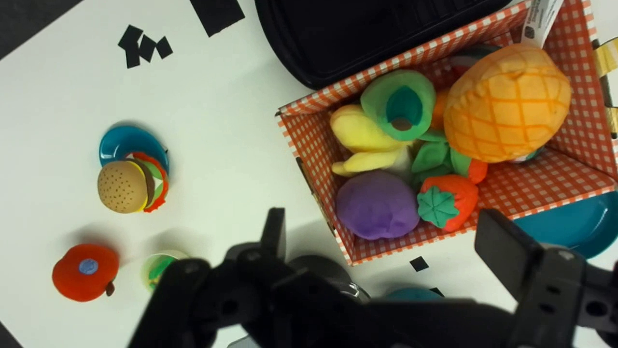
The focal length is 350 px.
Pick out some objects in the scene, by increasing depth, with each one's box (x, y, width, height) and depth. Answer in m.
orange plush pineapple: [444, 44, 127, 119]; 0.257 m
green plush avocado: [361, 70, 75, 71]; 0.285 m
red plush strawberry: [418, 174, 60, 58]; 0.322 m
purple plush toy: [337, 170, 83, 70]; 0.333 m
orange checkered box: [276, 0, 342, 265]; 0.341 m
yellow plush banana: [330, 105, 83, 71]; 0.356 m
black plastic tray: [255, 0, 255, 89]; 0.395 m
toy hamburger: [98, 152, 71, 61]; 0.418 m
blue plate: [515, 191, 103, 68]; 0.422 m
blue plate: [99, 126, 70, 49]; 0.462 m

